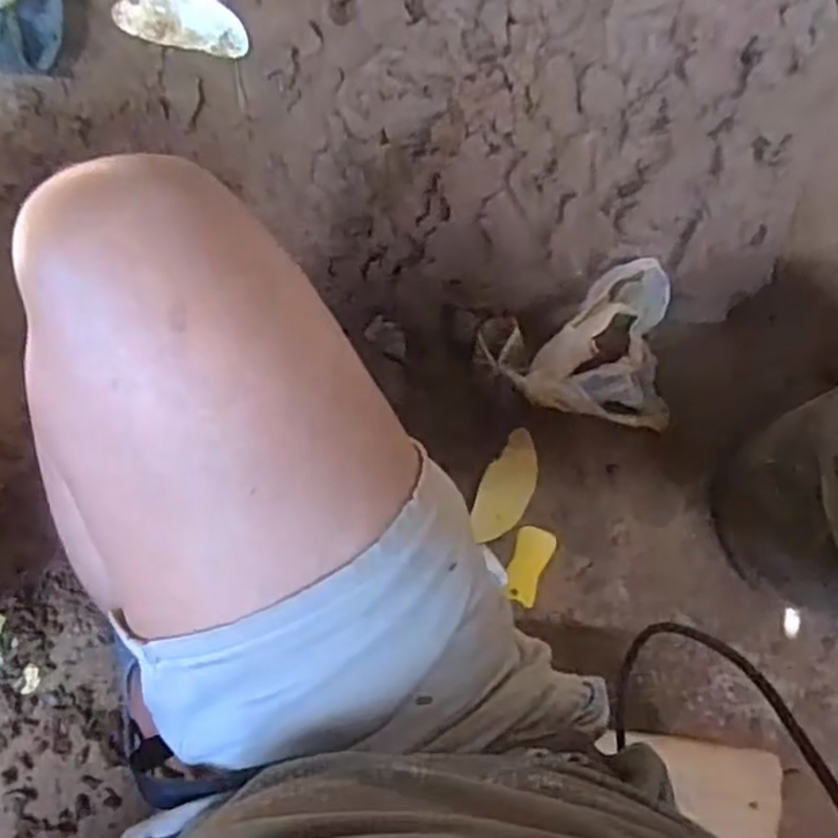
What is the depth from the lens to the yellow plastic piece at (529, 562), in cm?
78.6
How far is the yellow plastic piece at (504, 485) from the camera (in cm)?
79.4
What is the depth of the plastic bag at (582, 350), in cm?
77.5
